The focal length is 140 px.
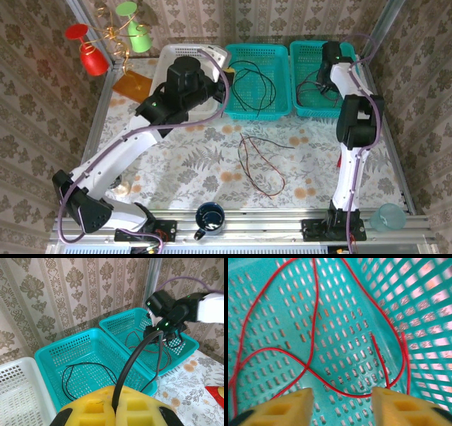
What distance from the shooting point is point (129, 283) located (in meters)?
0.662

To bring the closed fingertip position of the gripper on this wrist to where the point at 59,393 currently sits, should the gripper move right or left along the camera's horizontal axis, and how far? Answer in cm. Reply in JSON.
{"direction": "left", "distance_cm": 16.3}

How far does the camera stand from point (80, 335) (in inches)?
21.54

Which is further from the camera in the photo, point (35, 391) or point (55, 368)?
point (55, 368)

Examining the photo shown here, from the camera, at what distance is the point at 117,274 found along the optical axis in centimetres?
58.8

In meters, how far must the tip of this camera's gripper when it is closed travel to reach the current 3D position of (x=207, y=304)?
0.306

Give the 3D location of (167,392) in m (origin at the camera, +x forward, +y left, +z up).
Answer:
(0.485, -0.194, -0.178)

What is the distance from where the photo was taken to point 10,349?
0.468 metres

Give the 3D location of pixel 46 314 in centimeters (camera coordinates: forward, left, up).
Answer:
(48.5, 23.8, 9.8)

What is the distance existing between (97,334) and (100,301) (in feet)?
0.508

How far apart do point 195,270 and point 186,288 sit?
0.248ft

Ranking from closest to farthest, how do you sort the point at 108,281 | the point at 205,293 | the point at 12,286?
the point at 205,293, the point at 12,286, the point at 108,281

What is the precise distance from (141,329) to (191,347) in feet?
0.880

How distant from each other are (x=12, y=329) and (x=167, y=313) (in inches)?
19.07

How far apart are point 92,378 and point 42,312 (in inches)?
11.62

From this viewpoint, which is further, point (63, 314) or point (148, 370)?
point (63, 314)

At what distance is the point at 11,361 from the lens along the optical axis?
17.10 inches

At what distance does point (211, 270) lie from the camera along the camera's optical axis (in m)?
0.525

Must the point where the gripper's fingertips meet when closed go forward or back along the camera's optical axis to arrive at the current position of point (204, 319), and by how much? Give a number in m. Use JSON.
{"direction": "forward", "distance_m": 0.216}

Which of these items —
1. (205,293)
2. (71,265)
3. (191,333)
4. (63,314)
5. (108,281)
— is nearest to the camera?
(205,293)

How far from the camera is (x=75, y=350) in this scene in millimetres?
563

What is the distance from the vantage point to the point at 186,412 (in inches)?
17.12

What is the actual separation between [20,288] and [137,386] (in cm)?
46.6

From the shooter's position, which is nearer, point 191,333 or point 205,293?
point 205,293

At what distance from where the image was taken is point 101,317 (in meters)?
0.667

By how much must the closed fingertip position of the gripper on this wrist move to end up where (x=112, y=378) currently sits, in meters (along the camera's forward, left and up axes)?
(0.423, 0.006, -0.103)

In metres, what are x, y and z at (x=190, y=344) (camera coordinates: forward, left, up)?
(0.539, -0.307, -0.008)
